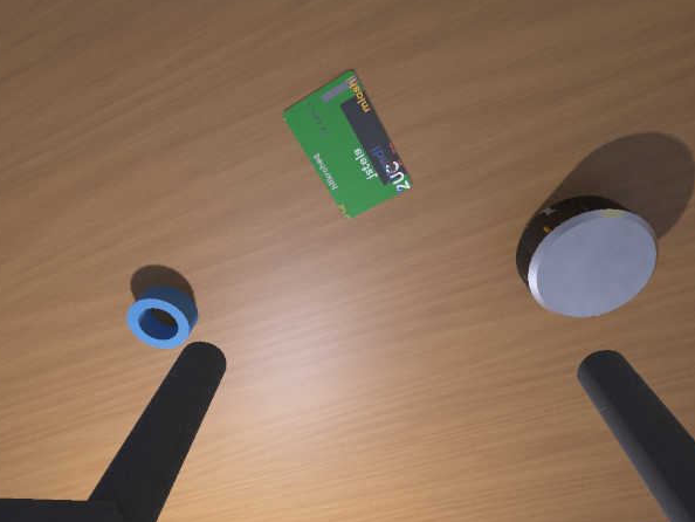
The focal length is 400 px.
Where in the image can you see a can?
[586, 256]

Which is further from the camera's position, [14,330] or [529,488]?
[529,488]

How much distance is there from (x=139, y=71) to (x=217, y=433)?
0.336 meters

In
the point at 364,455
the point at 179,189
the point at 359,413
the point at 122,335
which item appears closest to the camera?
the point at 179,189

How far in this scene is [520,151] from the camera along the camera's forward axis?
26.3 cm

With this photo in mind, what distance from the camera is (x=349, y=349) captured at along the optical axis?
351 mm

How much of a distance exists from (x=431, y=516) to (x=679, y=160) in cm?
43.7

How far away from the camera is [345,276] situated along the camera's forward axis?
12.44 inches

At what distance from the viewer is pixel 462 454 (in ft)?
1.346

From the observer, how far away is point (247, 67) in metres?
0.247

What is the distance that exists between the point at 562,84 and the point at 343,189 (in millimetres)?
154

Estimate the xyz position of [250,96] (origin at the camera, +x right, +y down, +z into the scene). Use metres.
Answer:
(-0.062, -0.106, 0.255)

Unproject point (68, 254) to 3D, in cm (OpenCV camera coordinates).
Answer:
(-22.0, -0.5, 31.8)

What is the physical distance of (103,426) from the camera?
1.357 feet

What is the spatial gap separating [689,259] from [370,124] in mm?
262

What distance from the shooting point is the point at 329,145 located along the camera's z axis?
0.875 ft

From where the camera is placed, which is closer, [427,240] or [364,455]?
[427,240]

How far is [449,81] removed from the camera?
24.5 cm

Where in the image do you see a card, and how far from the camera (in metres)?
[348,145], 0.266 metres
